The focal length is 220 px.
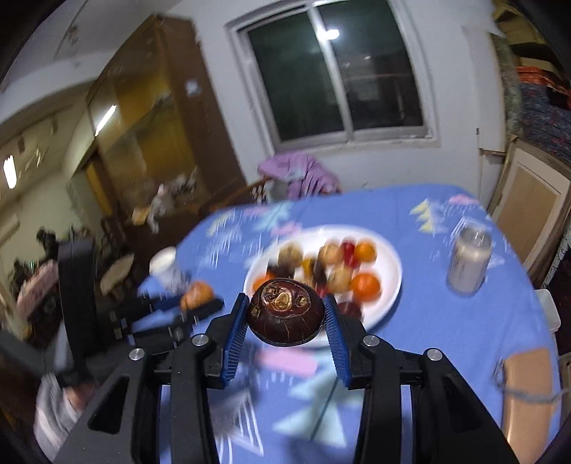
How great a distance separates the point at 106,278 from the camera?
1445 millimetres

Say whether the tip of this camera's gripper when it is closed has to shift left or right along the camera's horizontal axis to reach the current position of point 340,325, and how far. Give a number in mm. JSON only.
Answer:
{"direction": "right", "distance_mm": 23}

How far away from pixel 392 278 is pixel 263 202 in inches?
43.70

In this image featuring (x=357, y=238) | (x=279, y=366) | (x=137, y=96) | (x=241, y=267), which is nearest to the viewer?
(x=279, y=366)

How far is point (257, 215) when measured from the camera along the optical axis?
26.10 inches

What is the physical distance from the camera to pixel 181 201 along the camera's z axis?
4.595 ft

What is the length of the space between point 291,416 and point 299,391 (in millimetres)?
37

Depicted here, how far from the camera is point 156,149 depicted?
49.74 inches

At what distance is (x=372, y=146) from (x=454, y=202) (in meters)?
0.931

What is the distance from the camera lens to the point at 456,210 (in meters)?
0.405

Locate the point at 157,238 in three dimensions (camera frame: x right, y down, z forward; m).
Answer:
(-0.971, -0.039, 1.445)

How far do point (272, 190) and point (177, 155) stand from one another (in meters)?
0.730

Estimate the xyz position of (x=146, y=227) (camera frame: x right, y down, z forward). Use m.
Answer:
(-1.073, -0.122, 1.429)

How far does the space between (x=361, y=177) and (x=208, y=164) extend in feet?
3.213

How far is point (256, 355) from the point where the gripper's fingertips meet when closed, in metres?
0.206

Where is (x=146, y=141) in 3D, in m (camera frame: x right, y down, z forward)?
(-1.027, -0.743, 1.232)

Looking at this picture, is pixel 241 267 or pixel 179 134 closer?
pixel 241 267

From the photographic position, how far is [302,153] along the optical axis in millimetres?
1131

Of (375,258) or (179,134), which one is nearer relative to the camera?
(375,258)

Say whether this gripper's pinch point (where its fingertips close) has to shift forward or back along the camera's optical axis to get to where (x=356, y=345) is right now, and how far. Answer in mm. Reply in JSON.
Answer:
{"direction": "back", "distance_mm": 53}

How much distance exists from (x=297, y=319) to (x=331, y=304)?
0.064ft

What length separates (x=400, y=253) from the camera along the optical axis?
0.372 m

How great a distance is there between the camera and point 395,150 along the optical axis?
1.151 metres

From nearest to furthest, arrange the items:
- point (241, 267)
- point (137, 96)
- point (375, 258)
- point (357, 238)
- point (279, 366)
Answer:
1. point (279, 366)
2. point (375, 258)
3. point (357, 238)
4. point (241, 267)
5. point (137, 96)

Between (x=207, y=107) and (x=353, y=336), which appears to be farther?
(x=207, y=107)

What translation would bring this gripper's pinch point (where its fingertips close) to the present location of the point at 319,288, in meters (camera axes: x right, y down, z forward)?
(0.047, 0.029, 0.188)

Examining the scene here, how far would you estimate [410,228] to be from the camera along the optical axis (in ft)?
1.365
